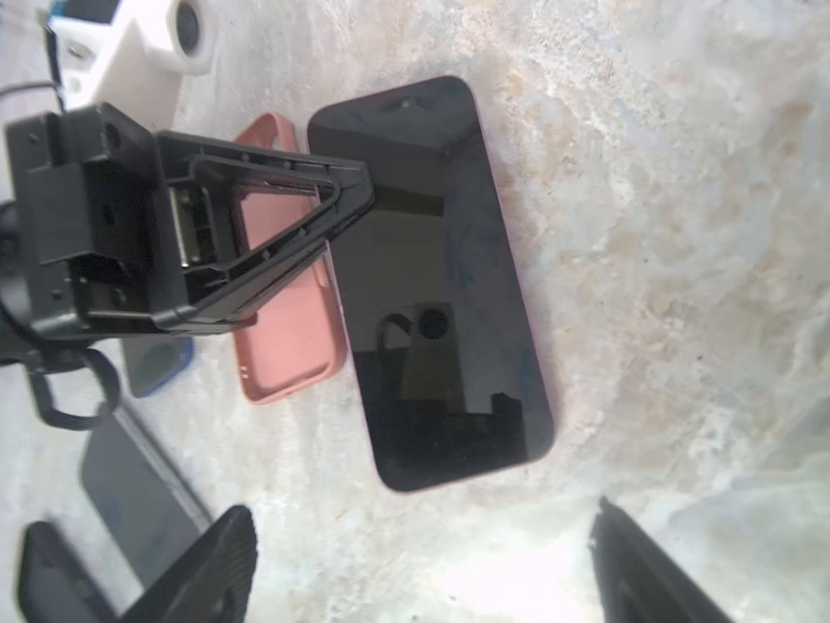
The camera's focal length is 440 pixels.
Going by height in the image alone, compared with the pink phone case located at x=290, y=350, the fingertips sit lower.
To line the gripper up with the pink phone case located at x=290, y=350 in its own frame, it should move 0.072m to the left and 0.054m down.
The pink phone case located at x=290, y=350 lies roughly 0.168m from the fingertips.
